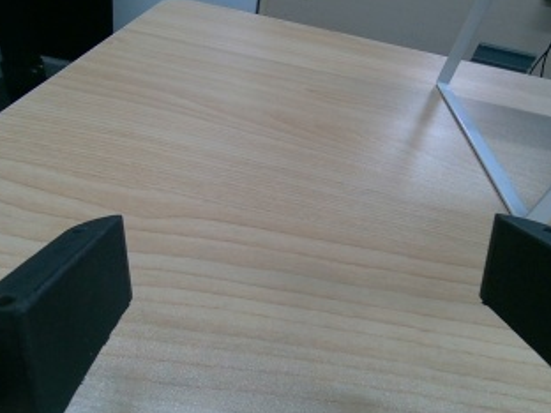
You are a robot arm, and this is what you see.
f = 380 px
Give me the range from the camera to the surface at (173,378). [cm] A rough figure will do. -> About 14 centimetres.
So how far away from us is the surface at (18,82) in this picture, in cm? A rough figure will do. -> Roughly 130 centimetres.
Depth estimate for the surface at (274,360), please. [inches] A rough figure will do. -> That's 6 inches.
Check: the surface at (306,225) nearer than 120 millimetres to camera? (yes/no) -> no
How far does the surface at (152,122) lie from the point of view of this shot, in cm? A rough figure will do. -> The surface at (152,122) sits about 28 centimetres away.
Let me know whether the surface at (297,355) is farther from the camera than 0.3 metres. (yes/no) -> no
